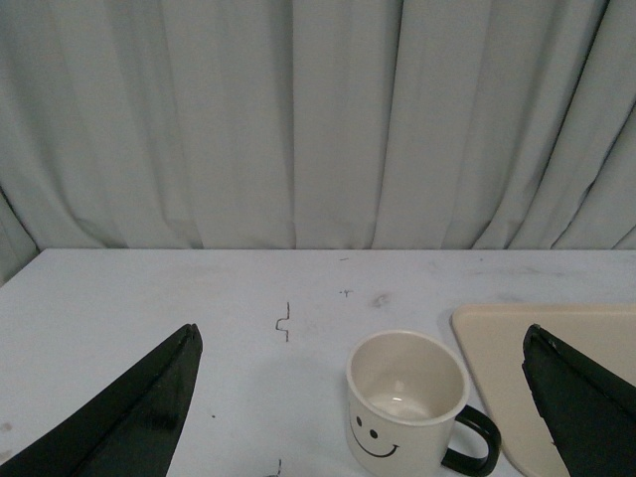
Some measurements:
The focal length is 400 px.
How much left-right adjustment before the fingers are lined up with the mug, in centimetres?
Answer: 8.0 to the right
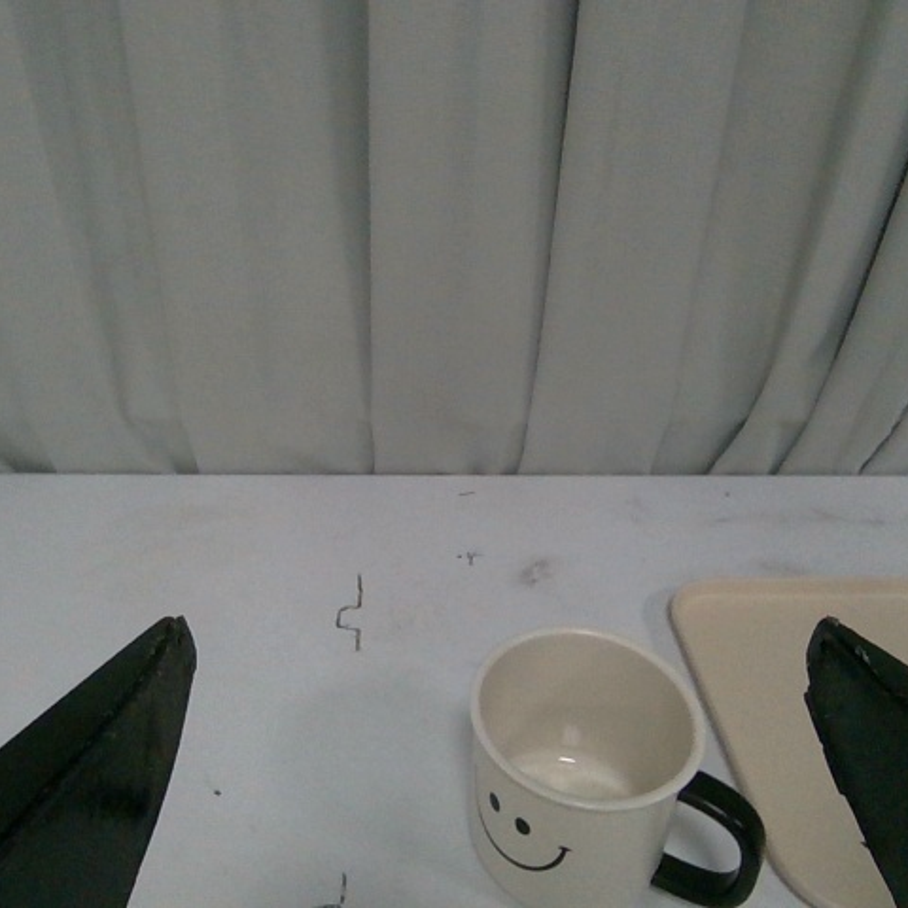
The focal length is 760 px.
How much left-right adjustment before the fingers are lined up with the mug near column 583, row 774, in centimetres?
Answer: 7.7 to the right
